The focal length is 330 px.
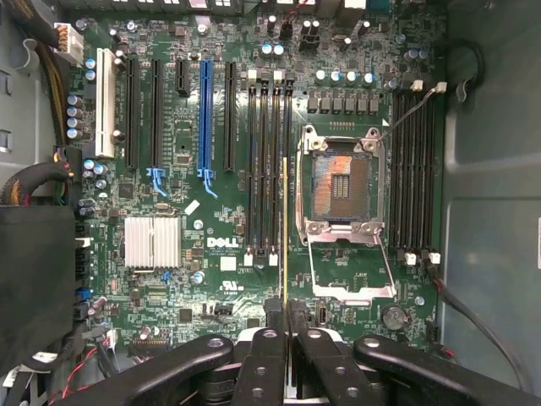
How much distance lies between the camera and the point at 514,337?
0.213 meters

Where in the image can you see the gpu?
[285,228]

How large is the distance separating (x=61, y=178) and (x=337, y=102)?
22.0 centimetres

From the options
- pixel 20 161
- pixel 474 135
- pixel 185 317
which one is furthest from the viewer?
pixel 185 317

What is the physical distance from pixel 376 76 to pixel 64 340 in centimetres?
33.4

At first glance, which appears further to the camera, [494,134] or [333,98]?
[333,98]

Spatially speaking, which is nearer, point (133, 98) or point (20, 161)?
point (20, 161)

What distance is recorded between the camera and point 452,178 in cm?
28.4

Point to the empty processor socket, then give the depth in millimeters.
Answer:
(342,191), 288 millimeters

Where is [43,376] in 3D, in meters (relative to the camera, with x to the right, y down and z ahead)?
(-0.179, 0.135, 0.261)

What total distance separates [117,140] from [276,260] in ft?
0.548

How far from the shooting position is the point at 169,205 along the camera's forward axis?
0.933ft

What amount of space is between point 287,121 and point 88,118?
0.168m

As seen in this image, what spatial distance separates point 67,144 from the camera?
277 millimetres

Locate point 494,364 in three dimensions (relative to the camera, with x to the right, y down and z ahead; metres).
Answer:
(0.156, 0.109, 0.228)

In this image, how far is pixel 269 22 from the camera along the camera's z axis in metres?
0.274

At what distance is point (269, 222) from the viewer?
0.935ft

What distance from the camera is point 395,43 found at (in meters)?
0.288

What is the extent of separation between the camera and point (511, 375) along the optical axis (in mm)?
212
